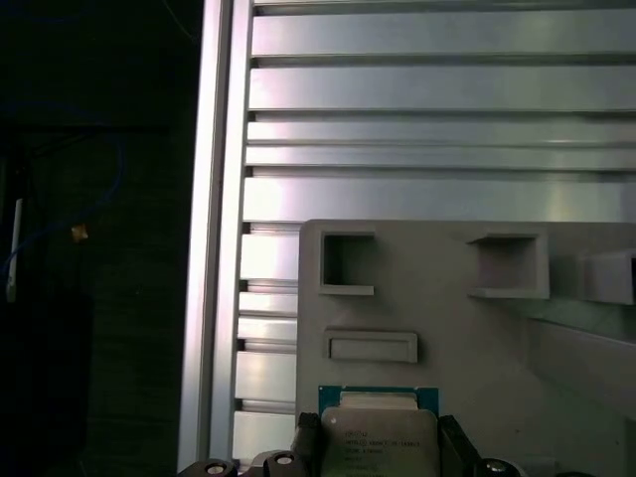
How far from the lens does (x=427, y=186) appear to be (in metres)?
0.262

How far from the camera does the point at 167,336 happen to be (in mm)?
1111

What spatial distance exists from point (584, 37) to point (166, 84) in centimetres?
117.3

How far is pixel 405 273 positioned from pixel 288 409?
11.8 cm

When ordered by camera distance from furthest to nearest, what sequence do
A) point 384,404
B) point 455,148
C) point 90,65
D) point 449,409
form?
1. point 90,65
2. point 455,148
3. point 449,409
4. point 384,404

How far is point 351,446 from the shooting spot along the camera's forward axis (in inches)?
4.90

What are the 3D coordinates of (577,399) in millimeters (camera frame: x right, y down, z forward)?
(159, 96, 238)

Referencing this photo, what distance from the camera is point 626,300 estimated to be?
20.4cm

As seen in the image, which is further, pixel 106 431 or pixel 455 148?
pixel 106 431

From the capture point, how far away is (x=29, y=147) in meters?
1.203

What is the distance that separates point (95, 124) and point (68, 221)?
0.999ft

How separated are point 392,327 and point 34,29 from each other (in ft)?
5.154

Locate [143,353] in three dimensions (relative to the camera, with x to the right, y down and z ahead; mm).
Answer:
(-496, 313, 1112)

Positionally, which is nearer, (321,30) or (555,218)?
(555,218)

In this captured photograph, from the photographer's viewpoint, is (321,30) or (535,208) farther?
(321,30)

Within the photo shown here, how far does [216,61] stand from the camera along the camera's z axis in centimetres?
28.0

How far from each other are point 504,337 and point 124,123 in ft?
4.079

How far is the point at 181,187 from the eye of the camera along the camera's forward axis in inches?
45.24

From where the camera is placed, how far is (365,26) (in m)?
0.274

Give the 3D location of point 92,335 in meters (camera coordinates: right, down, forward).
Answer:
(-0.649, 0.266, 1.125)

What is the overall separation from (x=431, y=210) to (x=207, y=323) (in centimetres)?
17.0

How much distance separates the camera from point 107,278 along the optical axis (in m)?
1.140

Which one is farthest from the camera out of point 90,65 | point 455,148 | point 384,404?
point 90,65
